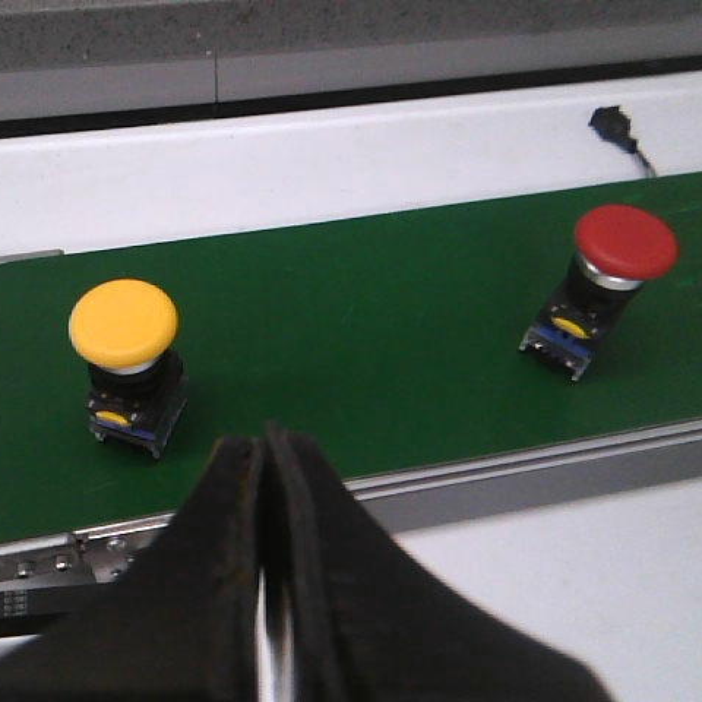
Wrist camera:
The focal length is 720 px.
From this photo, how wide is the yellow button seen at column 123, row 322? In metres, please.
0.038 m
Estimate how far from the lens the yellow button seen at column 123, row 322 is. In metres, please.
0.257 m
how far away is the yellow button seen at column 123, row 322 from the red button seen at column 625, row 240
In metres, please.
0.201 m
